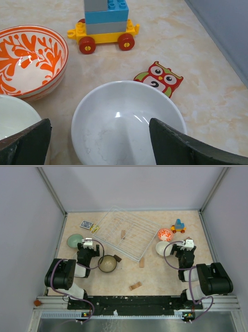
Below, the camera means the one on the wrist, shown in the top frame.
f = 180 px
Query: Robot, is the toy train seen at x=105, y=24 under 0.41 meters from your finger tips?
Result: Yes
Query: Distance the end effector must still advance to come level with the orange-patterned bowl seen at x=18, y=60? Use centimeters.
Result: Approx. 12.2 centimeters
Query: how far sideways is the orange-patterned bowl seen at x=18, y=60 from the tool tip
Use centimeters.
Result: Left by 12.0 centimeters
